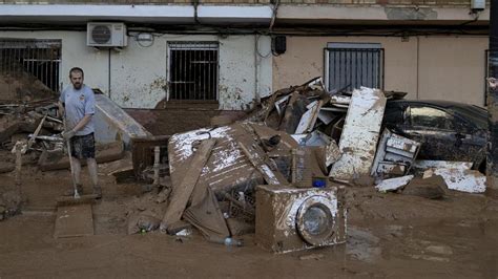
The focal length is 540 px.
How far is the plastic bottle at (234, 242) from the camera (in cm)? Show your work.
Edges: (223, 240), (242, 243)
Actual span ≈ 19.3 cm
Span in pixels = sqrt((242 - 223)^2 + (243 - 240)^2) = 19 px
Distance = focal length * actual span / span in pixels = 540 * 19.3 / 19 = 548.5 cm
